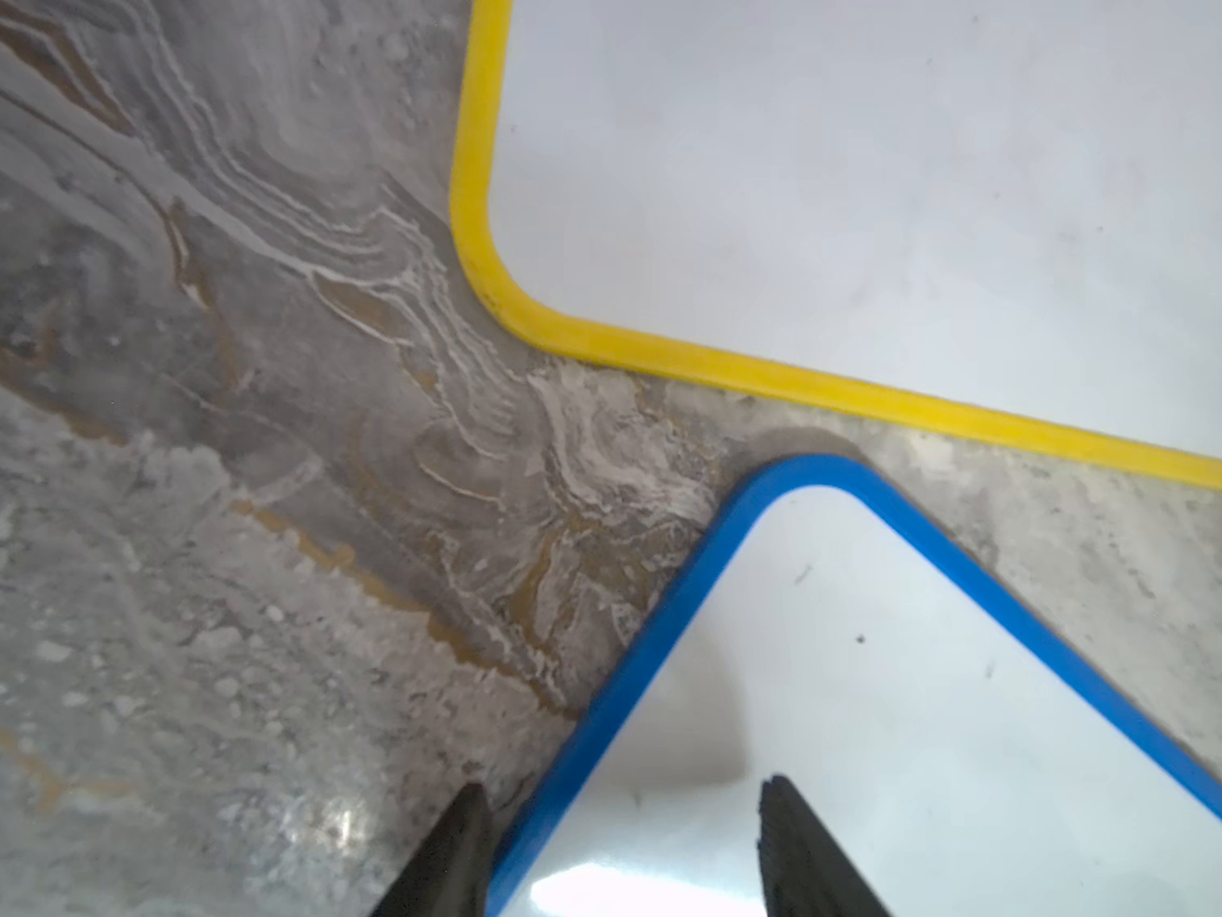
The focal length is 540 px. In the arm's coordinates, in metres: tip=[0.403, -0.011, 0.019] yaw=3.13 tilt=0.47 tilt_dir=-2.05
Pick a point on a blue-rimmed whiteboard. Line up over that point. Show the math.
Blue-rimmed whiteboard: pixel (832, 656)
Where the gripper would land: (621, 784)
Error right in the image ≈ 0.043 m
Error up in the image ≈ 0.019 m
Image right, in the arm's axes = (cos(yaw), sin(yaw)) = (cos(3.13), sin(3.13)) = (-1.000, 0.012)
Image up, in the arm's axes = (-sin(yaw), cos(yaw)) = (-0.012, -1.000)
Move = error right * image right + error up * image up = 0.043 * (-1.000, 0.012) + 0.019 * (-0.012, -1.000) = (-0.043, -0.018) m
Target = tip + move = (0.403, -0.011) + (-0.043, -0.018) = (0.360, -0.029) m
Distance to move = sqrt((-0.043)^2 + (-0.018)^2) = 0.047 m
Lined up to begin with (within 0.02 m)? 0.047 >= 0.02, so no
